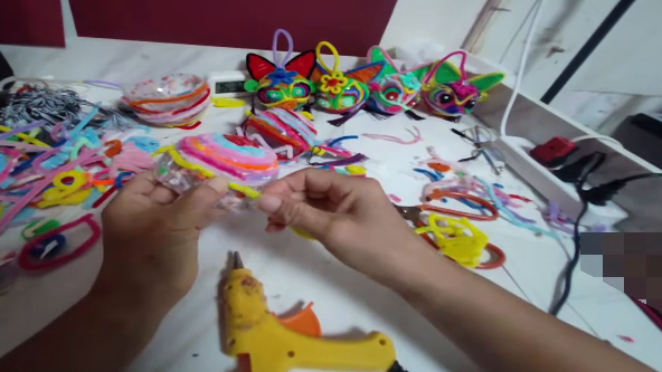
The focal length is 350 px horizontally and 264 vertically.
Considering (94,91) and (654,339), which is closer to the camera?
(654,339)

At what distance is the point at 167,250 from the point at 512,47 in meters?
0.703

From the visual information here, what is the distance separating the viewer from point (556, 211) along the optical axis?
0.454 m

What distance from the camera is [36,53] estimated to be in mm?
450

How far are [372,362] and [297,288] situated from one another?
0.083m

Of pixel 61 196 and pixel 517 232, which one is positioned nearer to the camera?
pixel 61 196

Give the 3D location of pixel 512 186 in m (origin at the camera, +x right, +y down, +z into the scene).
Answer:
(0.233, -0.005, 0.496)

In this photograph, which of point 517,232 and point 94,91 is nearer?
point 517,232

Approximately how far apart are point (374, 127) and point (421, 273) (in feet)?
1.241

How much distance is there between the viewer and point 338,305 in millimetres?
316

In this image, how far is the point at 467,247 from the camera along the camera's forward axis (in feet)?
1.188

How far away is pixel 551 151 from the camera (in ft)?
1.579

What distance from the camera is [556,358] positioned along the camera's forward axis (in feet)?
0.739

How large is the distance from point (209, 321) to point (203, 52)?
0.501m

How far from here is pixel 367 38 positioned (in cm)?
59.9

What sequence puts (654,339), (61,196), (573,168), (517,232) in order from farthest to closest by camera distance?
1. (573,168)
2. (517,232)
3. (654,339)
4. (61,196)

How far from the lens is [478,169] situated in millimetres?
509

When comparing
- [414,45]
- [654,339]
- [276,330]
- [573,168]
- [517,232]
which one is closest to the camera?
[276,330]

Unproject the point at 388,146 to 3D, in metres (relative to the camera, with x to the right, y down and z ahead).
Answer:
(0.082, -0.079, 0.517)

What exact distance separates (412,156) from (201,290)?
1.126 feet

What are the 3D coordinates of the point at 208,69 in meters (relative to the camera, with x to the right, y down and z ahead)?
(-0.201, -0.253, 0.520)

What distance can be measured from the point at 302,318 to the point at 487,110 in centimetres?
54.3

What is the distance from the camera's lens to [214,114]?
1.651 feet
